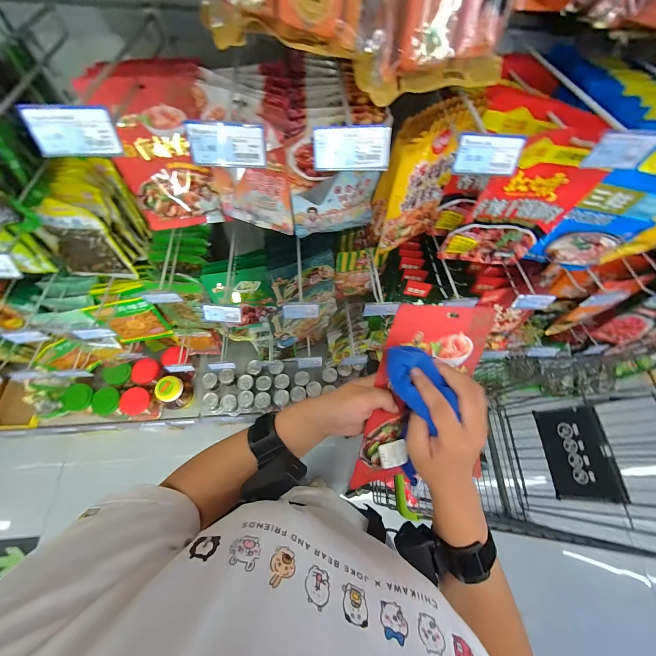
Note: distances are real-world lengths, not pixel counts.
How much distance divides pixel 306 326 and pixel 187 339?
1.511 feet

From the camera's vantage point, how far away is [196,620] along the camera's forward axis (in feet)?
0.527

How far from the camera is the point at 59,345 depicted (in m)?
1.013

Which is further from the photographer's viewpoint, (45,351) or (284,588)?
(45,351)

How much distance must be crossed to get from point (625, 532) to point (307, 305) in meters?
0.960

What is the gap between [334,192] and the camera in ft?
1.544

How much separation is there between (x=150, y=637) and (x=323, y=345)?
1.091m

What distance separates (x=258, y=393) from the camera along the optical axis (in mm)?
1166

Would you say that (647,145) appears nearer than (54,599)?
No

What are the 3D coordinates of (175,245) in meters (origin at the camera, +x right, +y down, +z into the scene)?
(-0.395, -0.215, 0.733)

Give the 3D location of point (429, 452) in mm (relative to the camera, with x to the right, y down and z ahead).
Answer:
(101, 123, 280)

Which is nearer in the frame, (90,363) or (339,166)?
(339,166)

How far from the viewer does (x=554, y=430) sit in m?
0.862

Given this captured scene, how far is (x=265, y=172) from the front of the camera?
45.2cm

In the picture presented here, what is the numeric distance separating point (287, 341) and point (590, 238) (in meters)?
0.725

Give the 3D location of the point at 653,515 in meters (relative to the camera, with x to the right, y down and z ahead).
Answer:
(0.761, 0.437, 0.660)

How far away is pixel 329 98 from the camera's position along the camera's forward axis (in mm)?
413

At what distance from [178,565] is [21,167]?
0.726 m

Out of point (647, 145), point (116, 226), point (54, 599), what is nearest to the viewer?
point (54, 599)

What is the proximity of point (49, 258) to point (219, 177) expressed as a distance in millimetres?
536

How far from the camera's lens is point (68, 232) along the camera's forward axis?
2.029 feet

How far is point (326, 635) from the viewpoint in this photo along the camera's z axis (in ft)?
0.580

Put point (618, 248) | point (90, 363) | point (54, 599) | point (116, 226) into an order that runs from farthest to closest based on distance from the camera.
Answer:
point (90, 363), point (116, 226), point (618, 248), point (54, 599)
